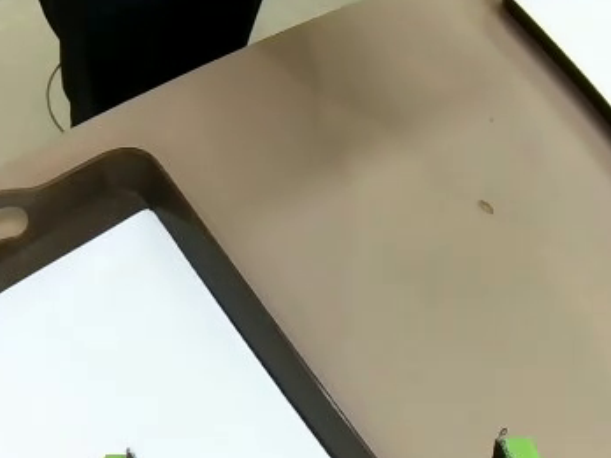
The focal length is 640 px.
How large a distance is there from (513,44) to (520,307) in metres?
0.303

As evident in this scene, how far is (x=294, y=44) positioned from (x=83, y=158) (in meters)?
0.221

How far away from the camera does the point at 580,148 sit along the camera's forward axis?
608mm

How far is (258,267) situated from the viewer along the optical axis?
470 millimetres

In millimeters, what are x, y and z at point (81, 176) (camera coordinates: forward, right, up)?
(441, -162, 39)

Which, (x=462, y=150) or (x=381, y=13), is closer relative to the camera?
(x=462, y=150)

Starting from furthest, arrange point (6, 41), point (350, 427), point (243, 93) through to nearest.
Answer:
1. point (6, 41)
2. point (243, 93)
3. point (350, 427)

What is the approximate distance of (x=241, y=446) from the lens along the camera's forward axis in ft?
1.335

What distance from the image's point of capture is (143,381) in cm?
41.0

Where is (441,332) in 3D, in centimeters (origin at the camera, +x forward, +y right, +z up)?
(48.4, 10.7, -8.0)

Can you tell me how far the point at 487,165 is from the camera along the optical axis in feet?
1.853

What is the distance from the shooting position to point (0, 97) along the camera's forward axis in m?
1.484

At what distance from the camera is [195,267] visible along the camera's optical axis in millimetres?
452

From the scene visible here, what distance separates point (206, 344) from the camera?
0.431 meters

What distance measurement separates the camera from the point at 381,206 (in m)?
0.519

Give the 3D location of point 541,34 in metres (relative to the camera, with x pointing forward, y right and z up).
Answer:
(0.628, 0.253, 0.210)

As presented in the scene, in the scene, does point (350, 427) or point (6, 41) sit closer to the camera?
point (350, 427)

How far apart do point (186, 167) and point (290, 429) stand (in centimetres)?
21.5

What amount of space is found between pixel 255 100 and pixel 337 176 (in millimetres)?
96

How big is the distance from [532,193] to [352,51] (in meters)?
0.215

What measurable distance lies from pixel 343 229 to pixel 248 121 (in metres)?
0.120

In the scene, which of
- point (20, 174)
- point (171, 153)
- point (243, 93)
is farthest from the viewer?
point (243, 93)

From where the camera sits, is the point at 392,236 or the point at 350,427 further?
the point at 392,236
